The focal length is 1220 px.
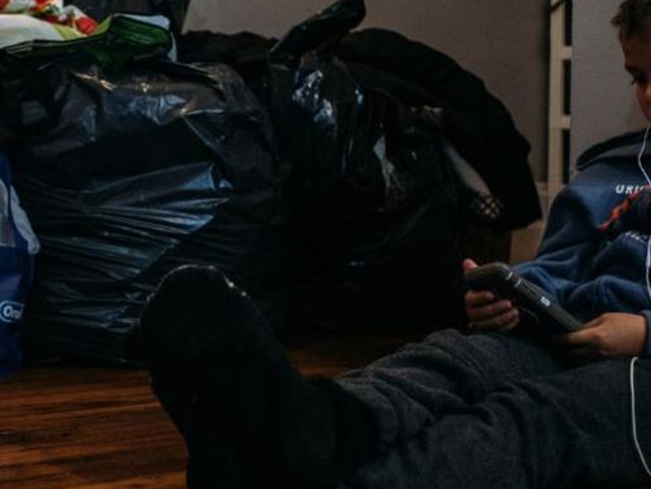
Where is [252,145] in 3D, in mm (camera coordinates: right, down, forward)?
(-130, -176, 2171)

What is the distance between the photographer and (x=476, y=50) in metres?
3.37

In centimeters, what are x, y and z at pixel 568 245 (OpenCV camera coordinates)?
(30, 0, 157)

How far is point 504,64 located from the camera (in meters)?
3.45

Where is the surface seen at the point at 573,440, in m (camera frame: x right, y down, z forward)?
(0.24, 0.19, 1.22)

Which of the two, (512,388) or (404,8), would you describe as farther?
(404,8)

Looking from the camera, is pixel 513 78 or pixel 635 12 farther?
pixel 513 78

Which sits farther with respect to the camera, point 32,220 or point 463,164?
point 463,164

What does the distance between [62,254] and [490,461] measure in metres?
1.09

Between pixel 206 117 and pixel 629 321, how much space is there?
3.19ft

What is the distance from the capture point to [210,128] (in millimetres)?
2099

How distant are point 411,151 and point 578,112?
2.07 ft

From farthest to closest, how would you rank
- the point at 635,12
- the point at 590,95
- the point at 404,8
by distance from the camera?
the point at 404,8, the point at 590,95, the point at 635,12

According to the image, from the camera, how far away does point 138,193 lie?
2057mm

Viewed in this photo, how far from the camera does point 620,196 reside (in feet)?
5.06

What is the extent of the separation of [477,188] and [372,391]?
4.82ft

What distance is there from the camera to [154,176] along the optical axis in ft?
6.81

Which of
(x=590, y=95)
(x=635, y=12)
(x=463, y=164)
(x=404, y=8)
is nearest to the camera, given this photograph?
(x=635, y=12)

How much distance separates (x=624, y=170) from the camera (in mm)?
1572

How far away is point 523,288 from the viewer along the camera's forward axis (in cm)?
134

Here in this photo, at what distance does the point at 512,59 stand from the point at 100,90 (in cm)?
170

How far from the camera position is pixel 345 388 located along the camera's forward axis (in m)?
1.07

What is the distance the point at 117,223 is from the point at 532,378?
0.97 m
